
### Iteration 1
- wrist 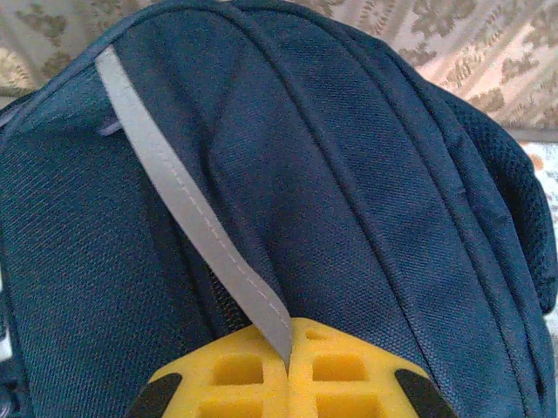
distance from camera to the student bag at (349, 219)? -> 114 millimetres
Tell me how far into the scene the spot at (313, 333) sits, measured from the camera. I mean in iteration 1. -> 80 millimetres
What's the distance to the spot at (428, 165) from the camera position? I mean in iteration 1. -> 125 millimetres

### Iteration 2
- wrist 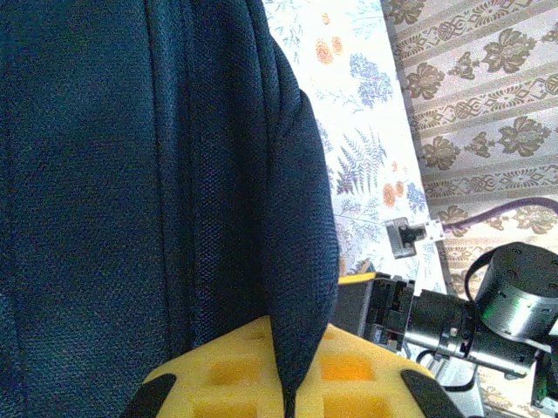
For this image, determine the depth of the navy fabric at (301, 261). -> 72 millimetres
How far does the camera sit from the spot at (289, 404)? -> 61 millimetres

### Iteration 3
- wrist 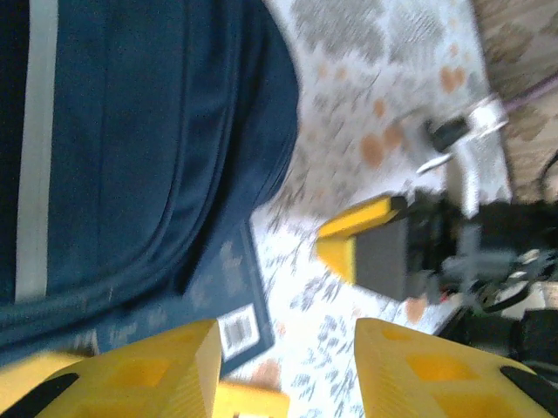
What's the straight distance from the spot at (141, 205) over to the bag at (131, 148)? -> 27 millimetres
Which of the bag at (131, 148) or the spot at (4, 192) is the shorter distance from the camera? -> the spot at (4, 192)
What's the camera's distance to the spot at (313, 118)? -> 336 millimetres

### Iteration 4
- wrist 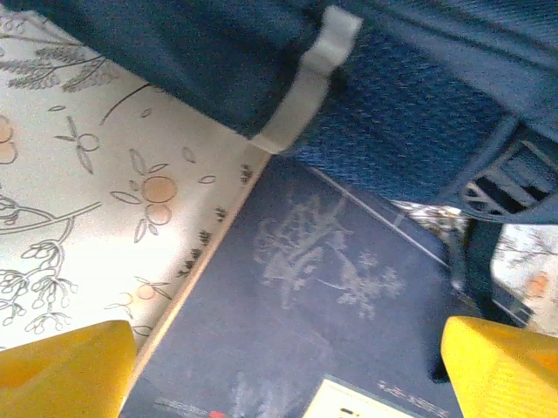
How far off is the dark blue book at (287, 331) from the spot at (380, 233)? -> 64 millimetres
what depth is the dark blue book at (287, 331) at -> 152 millimetres
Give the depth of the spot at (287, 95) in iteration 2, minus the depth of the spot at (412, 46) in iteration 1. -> -310 millimetres
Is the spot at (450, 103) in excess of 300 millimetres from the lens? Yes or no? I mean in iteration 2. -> yes
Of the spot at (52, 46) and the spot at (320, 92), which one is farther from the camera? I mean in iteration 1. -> the spot at (52, 46)
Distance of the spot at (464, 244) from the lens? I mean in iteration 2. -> 683 millimetres
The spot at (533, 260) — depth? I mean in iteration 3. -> 216 millimetres
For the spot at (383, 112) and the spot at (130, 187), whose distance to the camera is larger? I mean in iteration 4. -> the spot at (130, 187)
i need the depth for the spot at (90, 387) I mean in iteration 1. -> 104 millimetres
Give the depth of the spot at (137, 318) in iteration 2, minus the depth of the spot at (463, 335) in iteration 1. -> -23 millimetres
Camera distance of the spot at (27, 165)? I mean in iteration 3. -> 123 millimetres
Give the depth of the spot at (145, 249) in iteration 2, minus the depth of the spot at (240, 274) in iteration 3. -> -177 millimetres
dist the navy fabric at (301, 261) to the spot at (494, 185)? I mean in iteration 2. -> 667 millimetres
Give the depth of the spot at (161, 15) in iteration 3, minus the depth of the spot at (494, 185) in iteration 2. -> -458 millimetres
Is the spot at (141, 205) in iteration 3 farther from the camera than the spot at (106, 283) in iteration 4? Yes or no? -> yes
